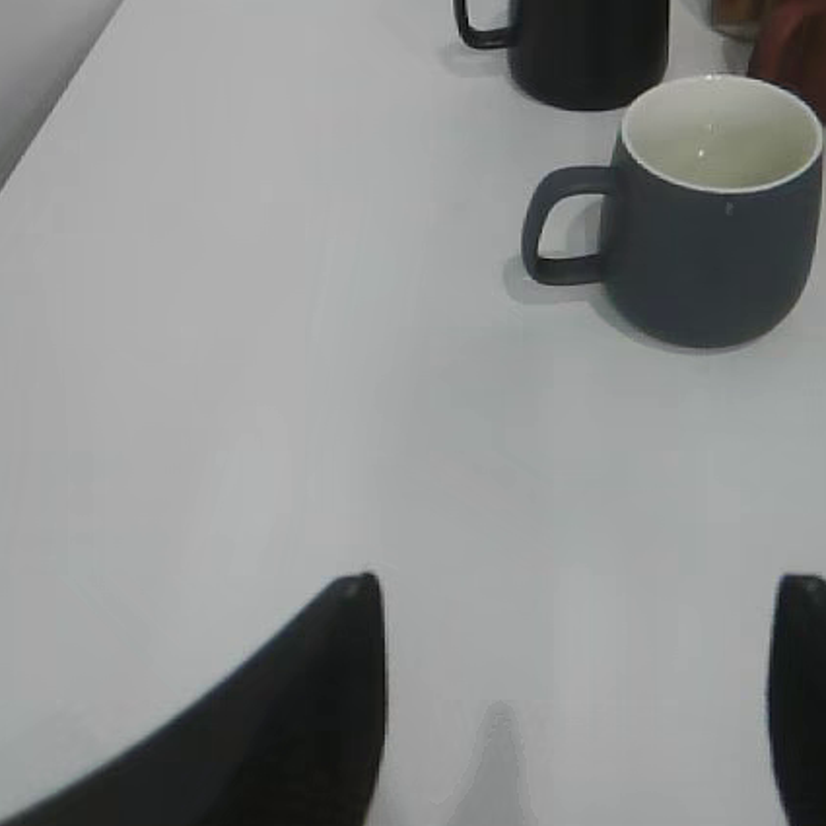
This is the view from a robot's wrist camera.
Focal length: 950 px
(1) I need the offset from my fingertips to the black cup at (585, 35) along my own left/right, up/down and forward/back axes. Use metres.
Solution: Move 0.011 m to the right, 0.068 m up and 0.424 m forward.
